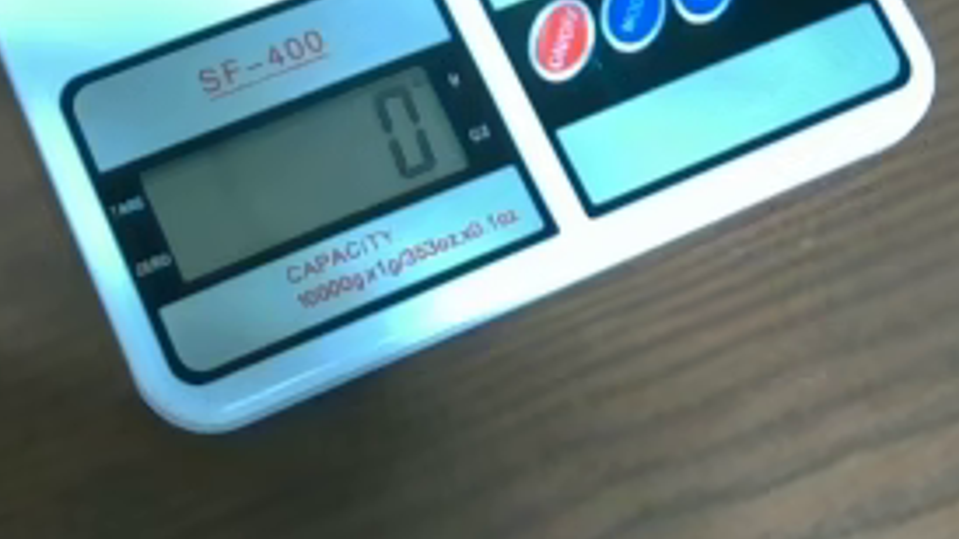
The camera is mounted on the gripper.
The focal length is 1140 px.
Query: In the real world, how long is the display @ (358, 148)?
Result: 2.0 inches
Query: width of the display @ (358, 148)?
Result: 0.8 inches
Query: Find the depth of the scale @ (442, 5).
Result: 7.8 inches
